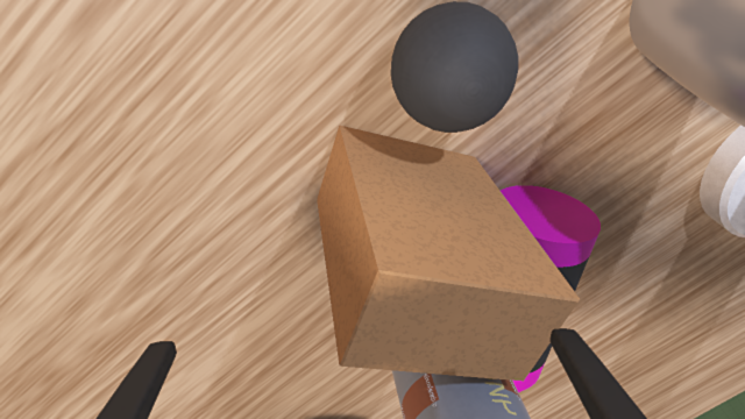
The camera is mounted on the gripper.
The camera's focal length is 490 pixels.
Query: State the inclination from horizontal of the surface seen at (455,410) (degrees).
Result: 90
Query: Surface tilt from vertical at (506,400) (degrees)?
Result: 0
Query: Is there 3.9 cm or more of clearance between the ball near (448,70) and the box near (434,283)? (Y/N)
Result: N
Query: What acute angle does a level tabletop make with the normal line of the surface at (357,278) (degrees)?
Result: 0
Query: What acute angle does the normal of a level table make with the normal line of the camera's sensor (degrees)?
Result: 34
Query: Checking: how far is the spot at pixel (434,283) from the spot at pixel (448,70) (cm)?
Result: 8.3
